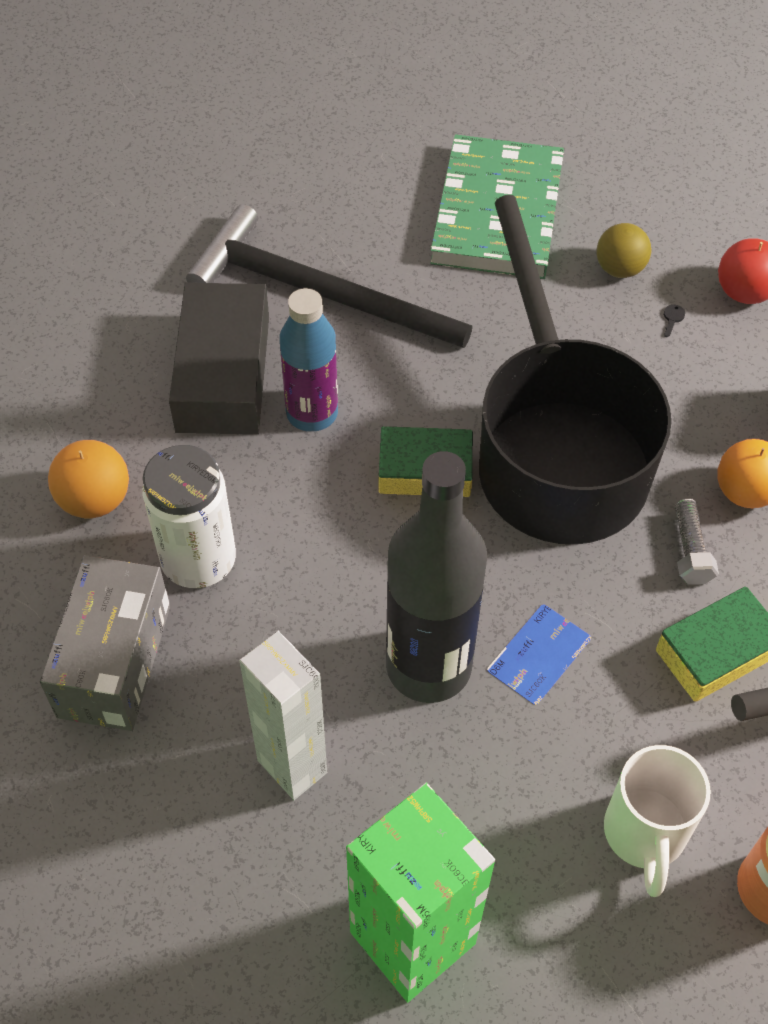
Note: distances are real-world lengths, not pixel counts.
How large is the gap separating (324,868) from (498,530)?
35.7 centimetres

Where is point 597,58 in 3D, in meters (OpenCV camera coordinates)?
(0.256, -0.544, 1.639)

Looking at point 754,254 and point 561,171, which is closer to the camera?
point 754,254

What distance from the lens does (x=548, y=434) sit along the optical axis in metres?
1.331

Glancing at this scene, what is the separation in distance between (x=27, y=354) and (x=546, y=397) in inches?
20.69

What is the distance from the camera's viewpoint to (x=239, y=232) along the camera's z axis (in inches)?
57.08

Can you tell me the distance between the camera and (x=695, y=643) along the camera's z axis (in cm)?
117.2

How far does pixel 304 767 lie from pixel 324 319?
40.5 centimetres

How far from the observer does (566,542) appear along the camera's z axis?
4.152ft

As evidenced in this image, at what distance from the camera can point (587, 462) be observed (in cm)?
131.4

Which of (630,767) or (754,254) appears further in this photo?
(754,254)

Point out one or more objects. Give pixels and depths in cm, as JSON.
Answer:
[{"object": "hammer", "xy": [317, 280], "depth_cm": 141.1}, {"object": "bottle", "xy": [434, 588], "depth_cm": 101.9}]

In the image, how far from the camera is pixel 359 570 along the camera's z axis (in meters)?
1.252

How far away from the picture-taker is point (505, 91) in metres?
1.606

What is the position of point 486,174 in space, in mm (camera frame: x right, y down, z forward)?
(113, -371, 1500)

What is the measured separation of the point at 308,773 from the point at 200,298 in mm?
507

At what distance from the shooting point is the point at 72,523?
127.7 centimetres

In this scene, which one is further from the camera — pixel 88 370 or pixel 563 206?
pixel 563 206
